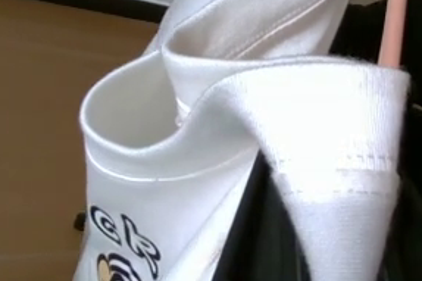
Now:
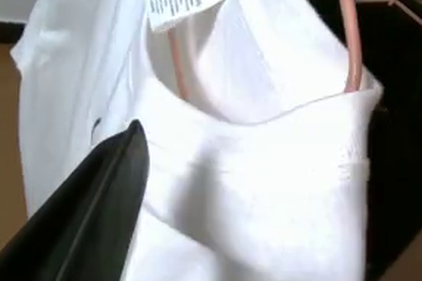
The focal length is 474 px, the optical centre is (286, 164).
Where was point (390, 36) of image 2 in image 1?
out of view
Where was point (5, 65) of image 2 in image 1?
[69, 28]
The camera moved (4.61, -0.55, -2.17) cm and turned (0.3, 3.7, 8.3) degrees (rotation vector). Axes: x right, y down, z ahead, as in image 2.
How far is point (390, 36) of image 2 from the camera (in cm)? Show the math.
In image 1: out of view, so can't triangulate
Depth by eye ≈ 58.1 cm
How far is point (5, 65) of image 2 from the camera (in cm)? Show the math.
In image 1: (69, 28)
Lens distortion: small
With the camera's turn undone = (69, 28) rotated by (-0.3, -3.7, -8.3) degrees = (13, 62)
Disparity in x = 13 - 5 = 8 px, too small to triangulate
Depth by eye ≈ 166.7 cm
